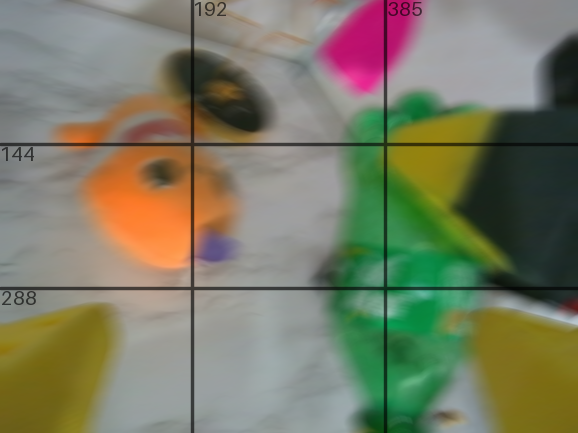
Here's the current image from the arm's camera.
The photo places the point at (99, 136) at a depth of 279 mm.
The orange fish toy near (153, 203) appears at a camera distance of 229 mm.
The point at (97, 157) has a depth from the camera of 243 mm.
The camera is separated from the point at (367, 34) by 387 mm.
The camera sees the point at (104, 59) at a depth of 397 mm.
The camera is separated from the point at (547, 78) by 180 mm.
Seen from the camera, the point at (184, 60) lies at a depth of 456 mm.
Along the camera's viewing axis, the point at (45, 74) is 336 mm out.
